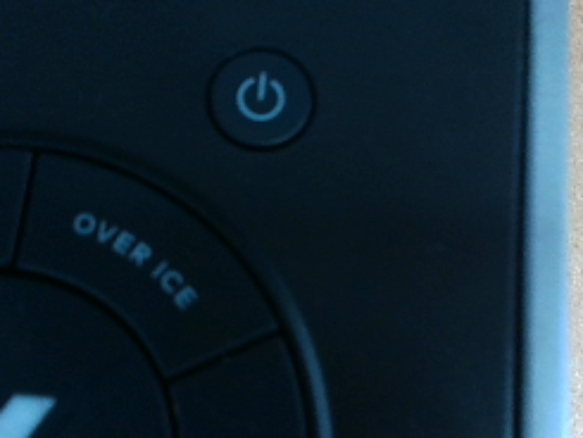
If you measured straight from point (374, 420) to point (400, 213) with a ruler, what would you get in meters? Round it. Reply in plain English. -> ~0.02 m
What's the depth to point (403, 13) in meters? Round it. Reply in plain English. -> Maybe 0.09 m.
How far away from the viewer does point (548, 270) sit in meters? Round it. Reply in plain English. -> It's roughly 0.08 m from the lens.
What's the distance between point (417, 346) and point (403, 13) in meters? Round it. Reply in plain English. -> Around 0.04 m, point to point.
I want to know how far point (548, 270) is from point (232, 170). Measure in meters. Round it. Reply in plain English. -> Looks like 0.04 m.
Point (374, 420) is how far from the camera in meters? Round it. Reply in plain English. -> Maybe 0.08 m.
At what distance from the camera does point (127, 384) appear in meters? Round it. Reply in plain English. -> Point (127, 384) sits about 0.08 m away.
